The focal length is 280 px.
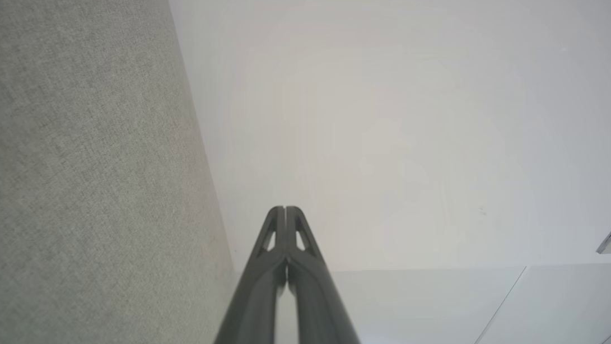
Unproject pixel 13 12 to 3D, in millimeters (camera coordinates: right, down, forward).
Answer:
(-141, -77, 115)

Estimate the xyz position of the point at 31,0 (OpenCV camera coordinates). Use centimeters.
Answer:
(-14.1, -8.9, 12.4)

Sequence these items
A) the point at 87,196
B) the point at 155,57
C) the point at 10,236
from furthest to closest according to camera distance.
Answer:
1. the point at 155,57
2. the point at 87,196
3. the point at 10,236

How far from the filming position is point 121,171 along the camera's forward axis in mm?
187

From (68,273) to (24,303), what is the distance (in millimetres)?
25

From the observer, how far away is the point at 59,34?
14.0 cm

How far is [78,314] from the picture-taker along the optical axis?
0.481 feet

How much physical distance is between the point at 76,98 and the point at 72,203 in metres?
0.062

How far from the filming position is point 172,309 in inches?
9.72

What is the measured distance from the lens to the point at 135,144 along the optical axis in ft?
0.674

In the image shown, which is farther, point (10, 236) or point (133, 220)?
point (133, 220)

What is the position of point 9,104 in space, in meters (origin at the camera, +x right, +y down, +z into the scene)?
(-0.138, -0.031, 0.113)

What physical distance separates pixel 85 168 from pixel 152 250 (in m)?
0.093

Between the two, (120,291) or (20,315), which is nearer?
(20,315)

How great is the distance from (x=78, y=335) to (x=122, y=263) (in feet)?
0.160

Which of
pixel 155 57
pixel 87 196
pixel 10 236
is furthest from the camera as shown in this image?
pixel 155 57

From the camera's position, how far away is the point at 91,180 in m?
0.160

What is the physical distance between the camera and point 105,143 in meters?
0.172

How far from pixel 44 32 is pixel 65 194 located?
8.8 cm

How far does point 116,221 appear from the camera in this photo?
180 mm

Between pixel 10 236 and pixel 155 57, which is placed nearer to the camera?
pixel 10 236

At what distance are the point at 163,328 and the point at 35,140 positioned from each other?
0.609 ft

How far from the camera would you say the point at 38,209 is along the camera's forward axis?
12.6 centimetres
